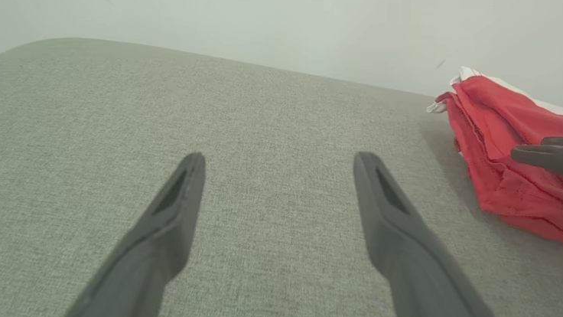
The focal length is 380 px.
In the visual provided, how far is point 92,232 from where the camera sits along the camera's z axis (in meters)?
0.214

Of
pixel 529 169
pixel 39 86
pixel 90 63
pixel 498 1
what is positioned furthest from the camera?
pixel 498 1

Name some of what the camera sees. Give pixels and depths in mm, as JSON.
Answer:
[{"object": "garment", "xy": [550, 207], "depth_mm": 250}]

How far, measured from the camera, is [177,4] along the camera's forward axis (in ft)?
1.952

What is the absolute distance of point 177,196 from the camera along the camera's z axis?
8.9cm

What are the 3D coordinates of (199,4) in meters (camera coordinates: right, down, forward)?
(-0.134, -0.250, 0.595)

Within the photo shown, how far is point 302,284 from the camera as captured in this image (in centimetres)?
20.6

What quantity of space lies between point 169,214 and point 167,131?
0.751ft

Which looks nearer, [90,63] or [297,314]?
[297,314]

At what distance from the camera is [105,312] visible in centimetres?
6.2

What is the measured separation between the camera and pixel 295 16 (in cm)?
59.8

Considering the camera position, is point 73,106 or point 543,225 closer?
point 543,225

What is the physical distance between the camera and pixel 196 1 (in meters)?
0.591

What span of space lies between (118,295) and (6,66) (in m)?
0.424

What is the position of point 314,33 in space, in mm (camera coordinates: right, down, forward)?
(55, -208, 612)

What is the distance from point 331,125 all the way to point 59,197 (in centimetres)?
22.4

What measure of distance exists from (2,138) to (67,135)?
0.046 m

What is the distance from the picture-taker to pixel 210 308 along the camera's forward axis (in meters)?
0.190
